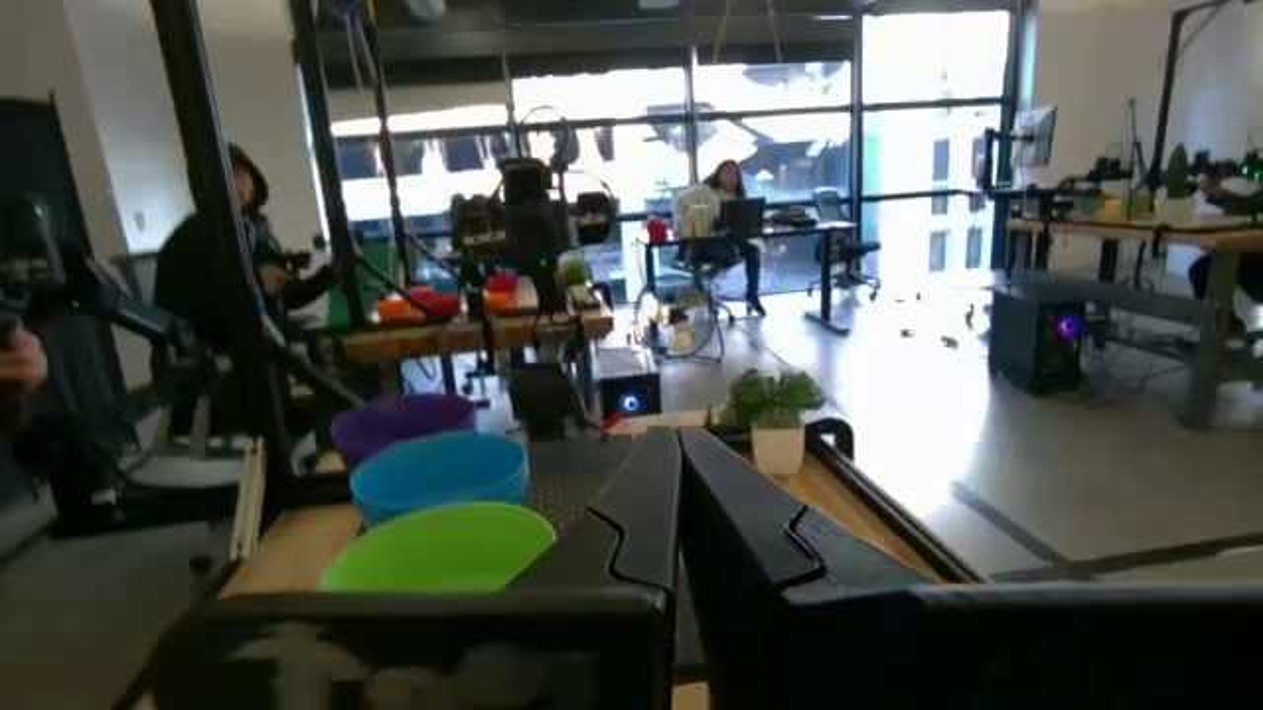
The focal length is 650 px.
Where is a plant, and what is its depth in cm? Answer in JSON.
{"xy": [770, 401], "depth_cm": 80.9}
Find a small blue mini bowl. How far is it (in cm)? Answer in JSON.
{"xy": [462, 466], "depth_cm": 49.8}
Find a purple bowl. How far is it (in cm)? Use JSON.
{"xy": [391, 421], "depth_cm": 58.3}
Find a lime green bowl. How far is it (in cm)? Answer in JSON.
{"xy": [454, 549], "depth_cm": 38.0}
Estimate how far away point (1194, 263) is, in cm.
292.4
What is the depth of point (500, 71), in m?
4.381
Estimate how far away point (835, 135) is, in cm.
476.6
